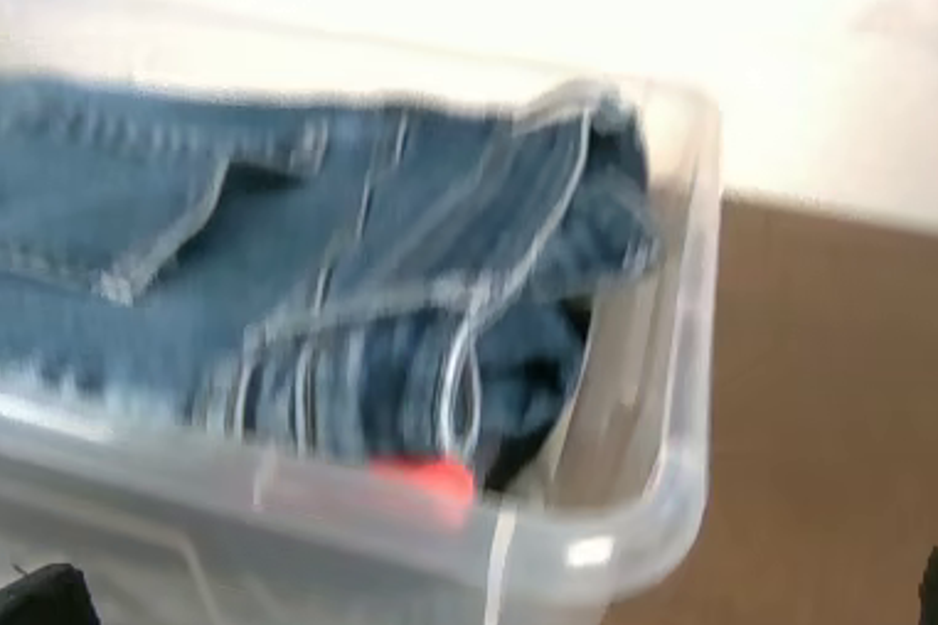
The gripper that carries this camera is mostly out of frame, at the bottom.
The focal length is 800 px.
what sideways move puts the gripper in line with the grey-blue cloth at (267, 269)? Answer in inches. left by 2.5 inches
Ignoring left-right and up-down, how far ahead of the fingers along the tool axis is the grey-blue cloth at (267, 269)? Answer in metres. 0.148 metres
